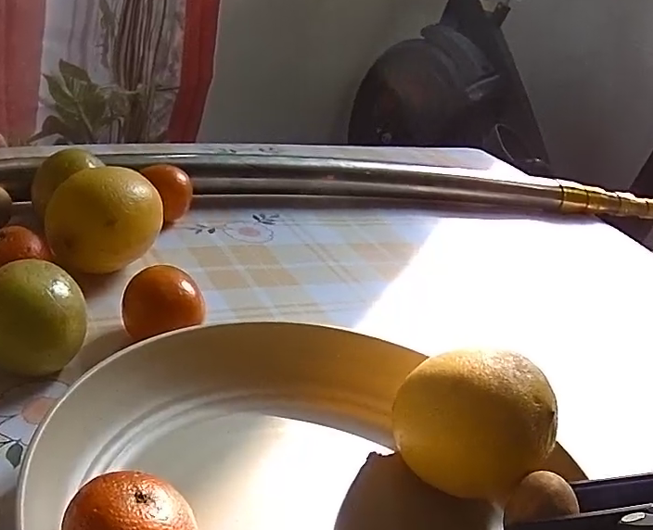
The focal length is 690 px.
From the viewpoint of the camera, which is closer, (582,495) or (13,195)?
(582,495)

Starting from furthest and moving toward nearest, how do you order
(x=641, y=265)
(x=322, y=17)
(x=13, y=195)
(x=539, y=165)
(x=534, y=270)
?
(x=322, y=17) → (x=539, y=165) → (x=641, y=265) → (x=534, y=270) → (x=13, y=195)

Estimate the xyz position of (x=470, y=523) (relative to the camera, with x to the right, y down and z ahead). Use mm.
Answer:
(54, 90, 235)

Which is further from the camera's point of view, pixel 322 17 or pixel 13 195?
pixel 322 17

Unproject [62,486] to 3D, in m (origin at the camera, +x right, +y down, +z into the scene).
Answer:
(-0.078, 0.065, 0.188)

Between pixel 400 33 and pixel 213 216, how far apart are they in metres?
1.411

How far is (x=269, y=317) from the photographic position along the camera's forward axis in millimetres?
342

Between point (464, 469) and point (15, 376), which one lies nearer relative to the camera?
point (464, 469)

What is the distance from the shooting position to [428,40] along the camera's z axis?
4.654 feet

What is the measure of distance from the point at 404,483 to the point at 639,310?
314 mm

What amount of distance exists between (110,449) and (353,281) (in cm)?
21.0

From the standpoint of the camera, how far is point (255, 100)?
5.208ft

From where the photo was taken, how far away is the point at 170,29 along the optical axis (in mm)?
1036

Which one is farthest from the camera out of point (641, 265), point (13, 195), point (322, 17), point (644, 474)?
point (322, 17)

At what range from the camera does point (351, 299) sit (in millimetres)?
377

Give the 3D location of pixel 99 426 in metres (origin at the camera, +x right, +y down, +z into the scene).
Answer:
(-0.075, 0.053, 0.216)

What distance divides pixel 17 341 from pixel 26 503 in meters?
0.088

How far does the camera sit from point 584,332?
1.379 ft

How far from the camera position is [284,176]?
48.1 cm

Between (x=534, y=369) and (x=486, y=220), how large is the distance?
0.335 metres

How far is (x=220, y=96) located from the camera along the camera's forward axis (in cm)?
153.3

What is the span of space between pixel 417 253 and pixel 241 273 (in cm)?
13.5

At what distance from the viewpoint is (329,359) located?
28.3 centimetres
